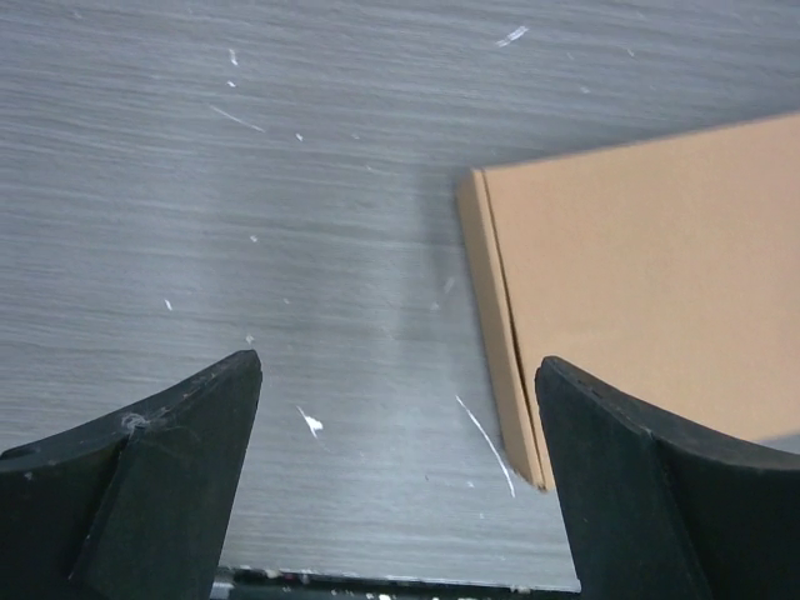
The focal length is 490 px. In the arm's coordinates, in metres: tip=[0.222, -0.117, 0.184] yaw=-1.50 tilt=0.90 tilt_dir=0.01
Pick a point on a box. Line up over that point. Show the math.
Box: at (640, 263)
Spot straight below the gripper: (375, 331)
Gap right in the image ≈ 0.144 m
Gap up in the image ≈ 0.042 m
Image right, in the arm's axes = (cos(yaw), sin(yaw)) = (cos(-1.50), sin(-1.50)) = (0.071, -0.997)
Image up, in the arm's axes = (-sin(yaw), cos(yaw)) = (0.997, 0.071)
Move = gap right × image right + gap up × image up = 0.144 × (0.071, -0.997) + 0.042 × (0.997, 0.071) = (0.052, -0.141) m
New position = tip + move = (0.222, -0.117) + (0.052, -0.141) = (0.274, -0.258) m
Length of the move = √(0.052² + (-0.141)²) = 0.150 m
Lined up to begin with (within 0.02 m)? 0.150 ≥ 0.02, so no
